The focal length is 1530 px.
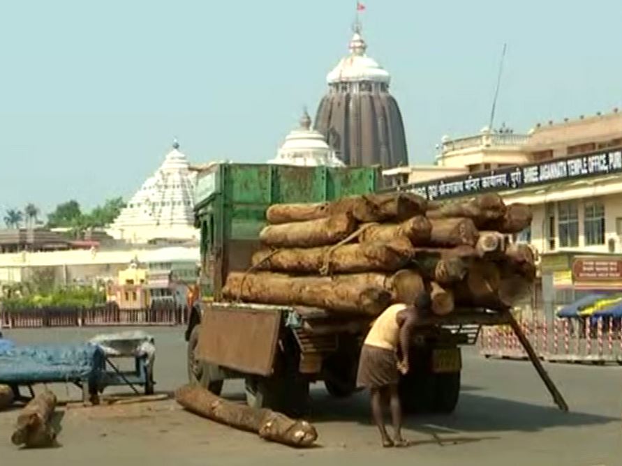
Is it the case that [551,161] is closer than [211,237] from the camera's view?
No

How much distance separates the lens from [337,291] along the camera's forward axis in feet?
52.5

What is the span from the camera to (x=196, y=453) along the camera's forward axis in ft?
49.1

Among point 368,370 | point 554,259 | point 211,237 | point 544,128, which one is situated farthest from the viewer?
point 544,128

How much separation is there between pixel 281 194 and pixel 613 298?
96.3 feet

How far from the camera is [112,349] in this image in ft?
71.3

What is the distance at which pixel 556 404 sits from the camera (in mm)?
19478

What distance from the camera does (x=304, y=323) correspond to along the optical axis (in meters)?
16.5

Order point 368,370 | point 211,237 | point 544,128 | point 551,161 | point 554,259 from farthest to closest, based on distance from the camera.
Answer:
point 544,128, point 551,161, point 554,259, point 211,237, point 368,370

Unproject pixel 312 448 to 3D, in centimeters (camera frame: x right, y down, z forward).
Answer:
(1, 212, 1498)

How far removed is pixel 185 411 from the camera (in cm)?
1982

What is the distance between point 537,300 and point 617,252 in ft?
23.0

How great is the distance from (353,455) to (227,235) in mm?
6409

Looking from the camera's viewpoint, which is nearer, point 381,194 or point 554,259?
point 381,194

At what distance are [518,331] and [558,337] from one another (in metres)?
20.8

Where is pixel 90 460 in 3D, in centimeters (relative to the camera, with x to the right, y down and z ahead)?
(-212, 219, 1465)

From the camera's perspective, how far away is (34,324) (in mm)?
76341

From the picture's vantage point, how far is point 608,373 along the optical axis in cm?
2796

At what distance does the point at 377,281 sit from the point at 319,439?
176 cm

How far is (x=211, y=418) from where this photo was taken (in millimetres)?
18346

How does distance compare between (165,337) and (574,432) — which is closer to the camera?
(574,432)

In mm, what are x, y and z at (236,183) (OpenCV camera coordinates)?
(-994, -655, 20315)

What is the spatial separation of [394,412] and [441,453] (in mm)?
738
